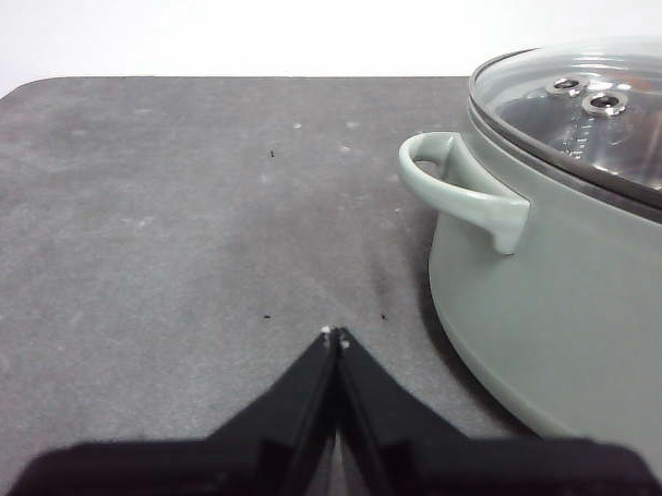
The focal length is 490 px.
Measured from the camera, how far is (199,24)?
2.222 ft

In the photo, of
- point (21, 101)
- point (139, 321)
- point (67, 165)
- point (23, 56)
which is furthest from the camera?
point (23, 56)

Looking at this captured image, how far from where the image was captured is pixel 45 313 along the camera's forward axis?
0.309 m

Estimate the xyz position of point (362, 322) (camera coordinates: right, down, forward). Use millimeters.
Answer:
(20, 46, 309)

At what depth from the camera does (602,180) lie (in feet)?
0.541

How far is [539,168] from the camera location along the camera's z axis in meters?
0.183

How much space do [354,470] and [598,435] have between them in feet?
0.472

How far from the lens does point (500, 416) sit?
25.3 cm

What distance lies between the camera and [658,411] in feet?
0.577

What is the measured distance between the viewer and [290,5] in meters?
0.679

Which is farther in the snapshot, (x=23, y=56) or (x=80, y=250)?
(x=23, y=56)

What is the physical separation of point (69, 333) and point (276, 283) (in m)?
0.127

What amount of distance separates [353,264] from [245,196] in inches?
5.22

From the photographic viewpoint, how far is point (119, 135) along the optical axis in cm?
53.5

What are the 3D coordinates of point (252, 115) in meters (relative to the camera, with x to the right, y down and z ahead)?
(-0.094, -0.160, 0.595)

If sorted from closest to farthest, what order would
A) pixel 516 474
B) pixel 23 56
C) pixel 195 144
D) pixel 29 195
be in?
pixel 516 474 < pixel 29 195 < pixel 195 144 < pixel 23 56

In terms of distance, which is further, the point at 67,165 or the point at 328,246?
the point at 67,165

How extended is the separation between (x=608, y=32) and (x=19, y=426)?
0.865 metres

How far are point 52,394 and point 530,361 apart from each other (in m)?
0.235

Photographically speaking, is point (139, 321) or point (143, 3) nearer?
point (139, 321)

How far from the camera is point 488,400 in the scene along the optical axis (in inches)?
10.27

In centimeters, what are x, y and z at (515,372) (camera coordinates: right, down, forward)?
(8.2, 5.5, 22.0)

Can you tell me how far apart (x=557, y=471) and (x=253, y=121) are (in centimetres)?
56.5
